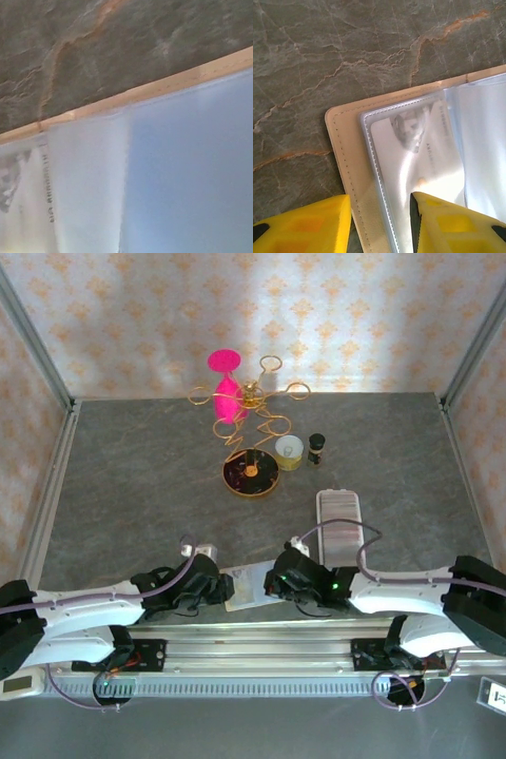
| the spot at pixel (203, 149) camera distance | 105 millimeters |
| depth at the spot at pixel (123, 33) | 125 millimeters |
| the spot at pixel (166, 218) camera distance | 111 millimeters |
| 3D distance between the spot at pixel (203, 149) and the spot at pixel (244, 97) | 18 millimeters |
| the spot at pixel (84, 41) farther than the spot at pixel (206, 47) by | 27 millimeters |
